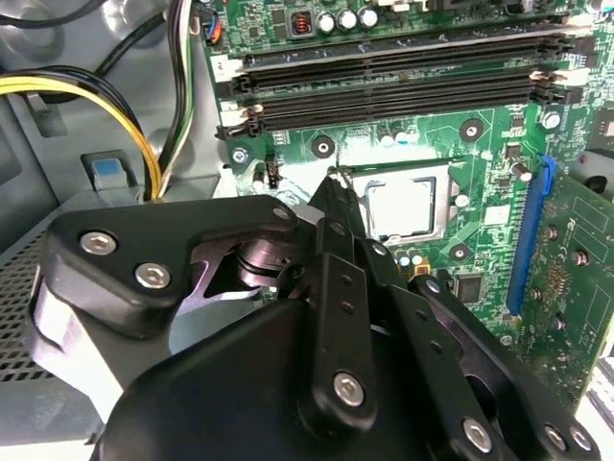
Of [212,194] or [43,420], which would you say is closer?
[43,420]

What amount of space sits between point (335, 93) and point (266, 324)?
0.132m

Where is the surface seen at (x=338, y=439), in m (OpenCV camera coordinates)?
(0.005, 0.034, 0.060)

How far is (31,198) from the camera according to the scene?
20.7 centimetres

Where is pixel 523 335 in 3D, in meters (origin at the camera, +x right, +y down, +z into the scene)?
(0.137, 0.067, 0.236)

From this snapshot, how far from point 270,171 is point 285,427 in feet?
0.492

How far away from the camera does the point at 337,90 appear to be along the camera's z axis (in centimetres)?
17.9

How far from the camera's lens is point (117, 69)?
18.6cm

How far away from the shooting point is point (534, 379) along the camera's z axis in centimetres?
9.5

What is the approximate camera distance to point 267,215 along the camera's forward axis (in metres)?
0.109

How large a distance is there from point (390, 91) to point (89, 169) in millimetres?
169

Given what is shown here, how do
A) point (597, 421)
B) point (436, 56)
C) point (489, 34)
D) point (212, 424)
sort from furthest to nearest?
point (597, 421)
point (436, 56)
point (489, 34)
point (212, 424)

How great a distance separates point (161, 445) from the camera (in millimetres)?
50

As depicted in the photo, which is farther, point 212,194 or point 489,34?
point 212,194

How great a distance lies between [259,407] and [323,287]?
32 millimetres

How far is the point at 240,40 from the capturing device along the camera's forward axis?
0.560 feet

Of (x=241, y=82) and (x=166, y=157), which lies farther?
(x=166, y=157)

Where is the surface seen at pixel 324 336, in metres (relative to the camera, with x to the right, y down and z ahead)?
(0.004, 0.021, 0.072)

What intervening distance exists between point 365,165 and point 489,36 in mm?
80

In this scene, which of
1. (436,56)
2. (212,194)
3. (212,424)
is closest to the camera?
(212,424)

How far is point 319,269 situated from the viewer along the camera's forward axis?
9.5 centimetres

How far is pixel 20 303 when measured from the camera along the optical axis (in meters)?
0.132

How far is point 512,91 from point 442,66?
35 millimetres
